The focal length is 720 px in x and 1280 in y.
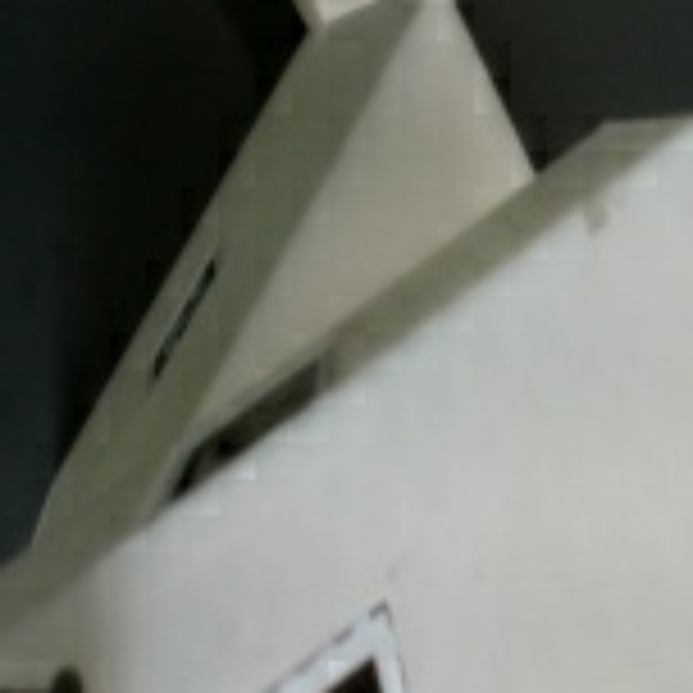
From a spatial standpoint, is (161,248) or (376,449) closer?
(376,449)

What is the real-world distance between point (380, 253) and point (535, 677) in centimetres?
5.2

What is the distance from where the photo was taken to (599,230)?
85 millimetres

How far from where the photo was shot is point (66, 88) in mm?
239

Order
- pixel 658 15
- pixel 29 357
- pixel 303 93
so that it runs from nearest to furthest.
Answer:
pixel 303 93
pixel 29 357
pixel 658 15

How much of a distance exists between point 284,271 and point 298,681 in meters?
0.04

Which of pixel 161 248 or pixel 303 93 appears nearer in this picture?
pixel 303 93

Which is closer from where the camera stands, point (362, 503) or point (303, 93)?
point (362, 503)

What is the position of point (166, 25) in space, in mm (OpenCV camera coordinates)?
(-58, -59, 243)

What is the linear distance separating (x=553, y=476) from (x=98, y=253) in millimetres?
192

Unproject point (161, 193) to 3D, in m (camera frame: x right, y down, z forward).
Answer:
(-0.061, -0.029, 0.247)

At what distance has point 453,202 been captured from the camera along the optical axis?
0.13 meters

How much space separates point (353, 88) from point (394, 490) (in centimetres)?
6.5

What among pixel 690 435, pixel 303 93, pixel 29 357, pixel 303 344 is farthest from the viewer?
pixel 29 357

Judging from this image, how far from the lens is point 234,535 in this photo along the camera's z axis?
0.09m

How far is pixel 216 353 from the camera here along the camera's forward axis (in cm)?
13.0

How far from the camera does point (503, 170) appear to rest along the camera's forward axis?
129mm

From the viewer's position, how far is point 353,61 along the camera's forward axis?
0.15 metres

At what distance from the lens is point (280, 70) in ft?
0.82

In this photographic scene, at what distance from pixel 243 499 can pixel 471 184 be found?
0.06 meters

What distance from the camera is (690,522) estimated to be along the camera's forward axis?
0.09m

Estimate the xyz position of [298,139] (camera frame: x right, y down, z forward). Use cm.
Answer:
(-1.1, -2.6, 16.5)

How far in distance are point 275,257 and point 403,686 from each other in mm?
53
